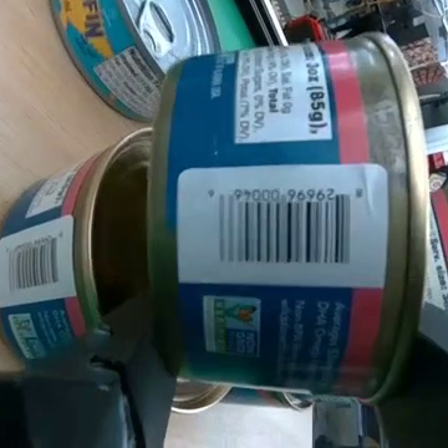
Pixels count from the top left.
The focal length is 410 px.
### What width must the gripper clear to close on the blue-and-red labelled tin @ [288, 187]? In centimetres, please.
4.6 centimetres

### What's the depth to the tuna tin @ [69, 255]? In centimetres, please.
9.5 centimetres

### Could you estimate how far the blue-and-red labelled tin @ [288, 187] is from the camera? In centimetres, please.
6.6 centimetres

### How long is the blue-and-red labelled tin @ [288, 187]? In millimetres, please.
69 millimetres

